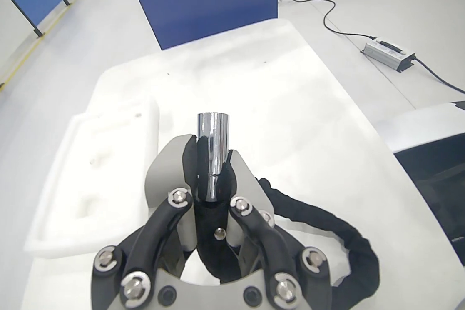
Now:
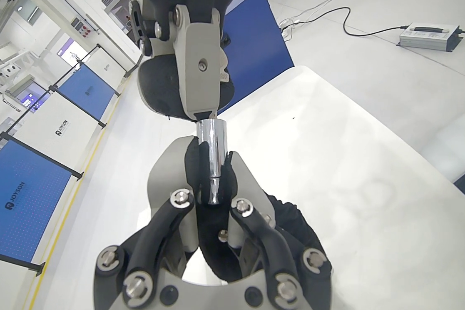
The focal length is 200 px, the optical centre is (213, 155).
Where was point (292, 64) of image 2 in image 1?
[276, 16]
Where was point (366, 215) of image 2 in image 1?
[309, 150]
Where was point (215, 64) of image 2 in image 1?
moved
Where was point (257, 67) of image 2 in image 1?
[244, 6]
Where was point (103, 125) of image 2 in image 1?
[40, 34]
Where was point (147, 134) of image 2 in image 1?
[94, 59]
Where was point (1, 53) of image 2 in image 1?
out of view
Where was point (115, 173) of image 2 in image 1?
[44, 92]
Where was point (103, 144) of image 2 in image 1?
[35, 57]
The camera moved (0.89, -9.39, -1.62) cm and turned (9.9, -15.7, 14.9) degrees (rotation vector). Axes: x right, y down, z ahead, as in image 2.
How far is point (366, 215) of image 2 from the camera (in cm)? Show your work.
Same point in image 1: (309, 150)
Lens distortion: too large to triangulate
Depth ≈ 27.7 cm
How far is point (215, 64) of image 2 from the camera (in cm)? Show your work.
Same point in image 1: it moved, so can't triangulate
Depth ≈ 10.4 cm
